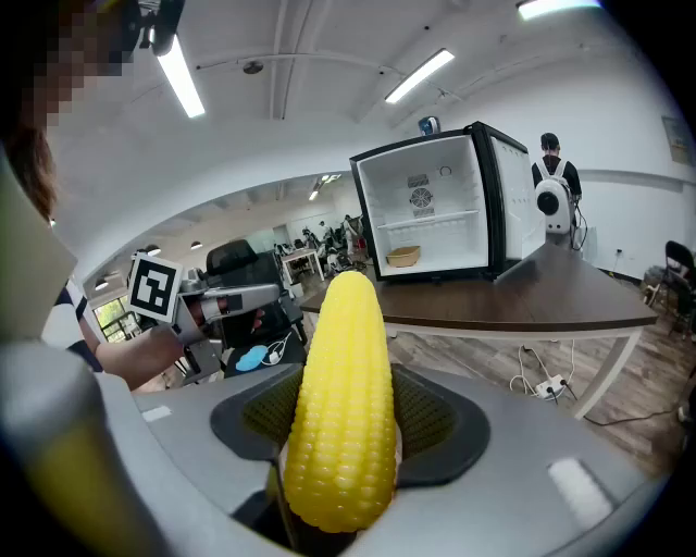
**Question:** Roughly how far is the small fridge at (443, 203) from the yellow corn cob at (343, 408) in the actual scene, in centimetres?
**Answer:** 78.3cm

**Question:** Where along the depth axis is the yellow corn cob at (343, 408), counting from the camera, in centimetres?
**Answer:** 8.0cm

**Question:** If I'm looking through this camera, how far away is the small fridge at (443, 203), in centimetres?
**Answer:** 61.5cm

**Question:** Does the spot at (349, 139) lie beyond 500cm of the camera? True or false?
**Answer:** false

